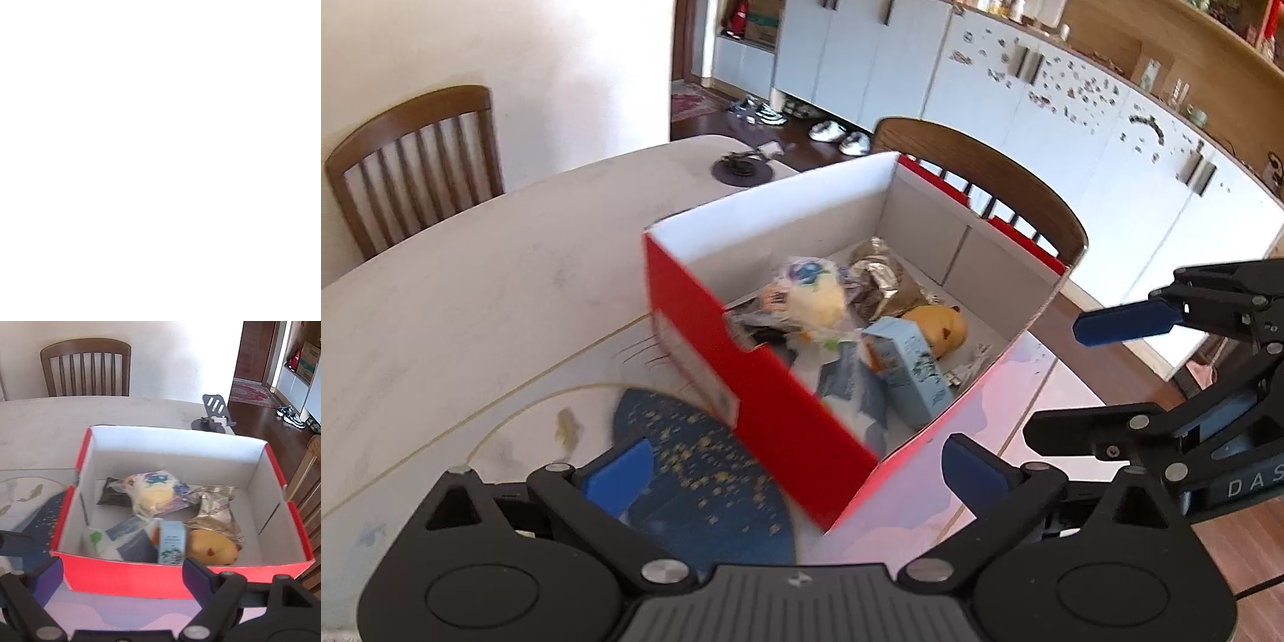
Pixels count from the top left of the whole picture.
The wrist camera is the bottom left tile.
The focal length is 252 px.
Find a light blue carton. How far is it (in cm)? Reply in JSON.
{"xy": [171, 542], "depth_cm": 27.5}
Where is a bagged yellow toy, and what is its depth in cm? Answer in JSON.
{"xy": [153, 494], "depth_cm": 31.7}
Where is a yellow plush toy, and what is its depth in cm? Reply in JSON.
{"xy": [210, 550], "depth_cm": 27.9}
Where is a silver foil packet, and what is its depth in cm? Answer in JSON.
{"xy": [213, 508], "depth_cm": 31.7}
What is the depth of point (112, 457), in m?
0.366
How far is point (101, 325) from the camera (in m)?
0.911
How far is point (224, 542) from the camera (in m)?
0.289
